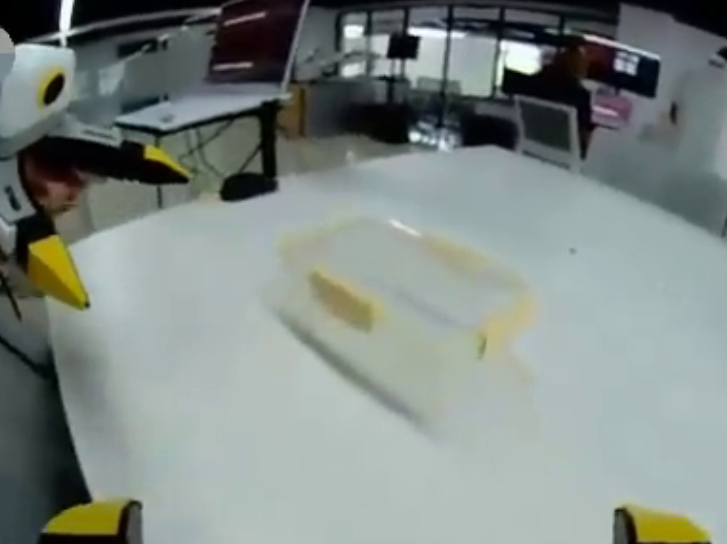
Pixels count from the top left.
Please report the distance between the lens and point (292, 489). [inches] 7.9 in
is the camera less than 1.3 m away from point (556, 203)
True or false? True
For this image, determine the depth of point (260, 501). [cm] 19.2 cm
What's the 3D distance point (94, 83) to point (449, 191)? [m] 5.355 m
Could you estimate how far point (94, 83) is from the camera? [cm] 391.3 cm
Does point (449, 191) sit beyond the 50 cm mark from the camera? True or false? True
